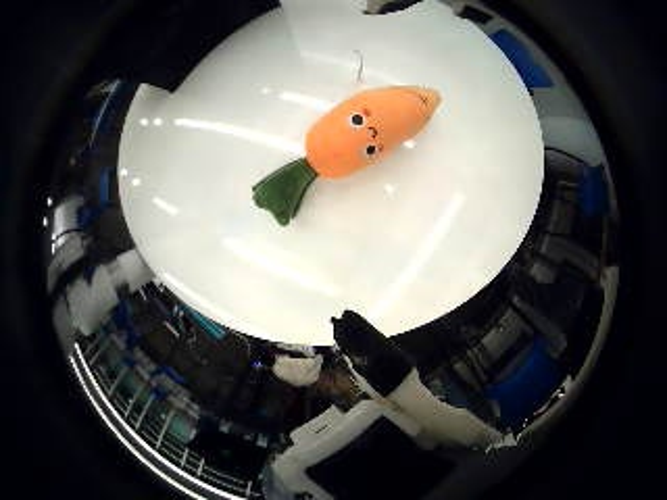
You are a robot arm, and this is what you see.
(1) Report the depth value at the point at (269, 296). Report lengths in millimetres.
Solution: 216
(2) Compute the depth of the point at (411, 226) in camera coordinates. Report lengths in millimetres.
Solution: 180
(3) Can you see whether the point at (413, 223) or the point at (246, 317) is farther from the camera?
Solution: point at (246, 317)
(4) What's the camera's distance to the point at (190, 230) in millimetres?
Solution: 191
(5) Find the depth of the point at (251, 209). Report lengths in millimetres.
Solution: 181
